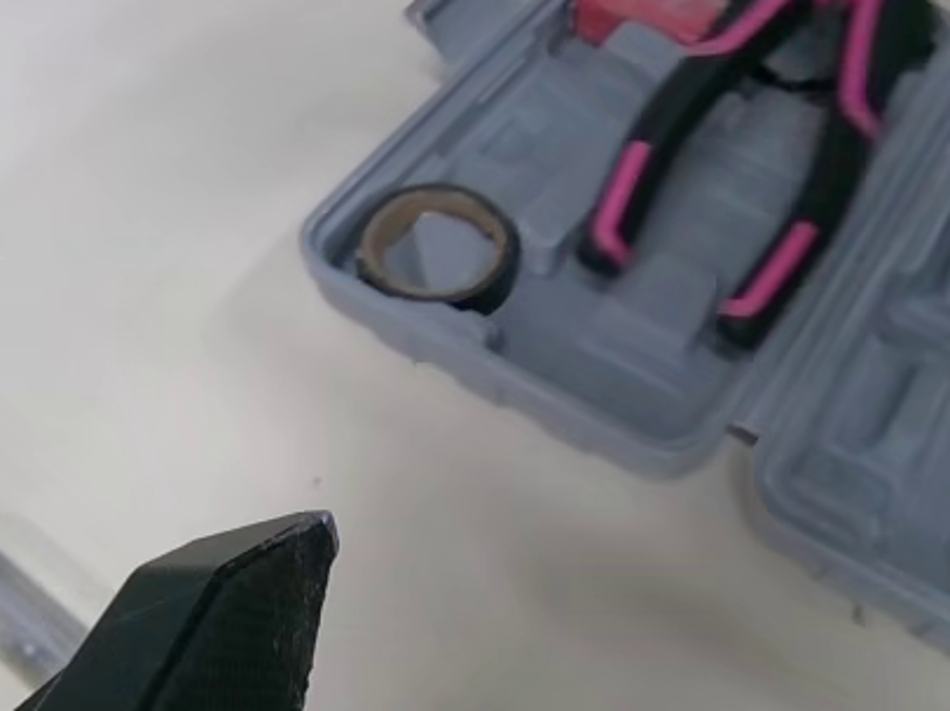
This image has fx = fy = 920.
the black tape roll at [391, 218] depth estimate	25 centimetres
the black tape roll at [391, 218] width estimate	4 centimetres
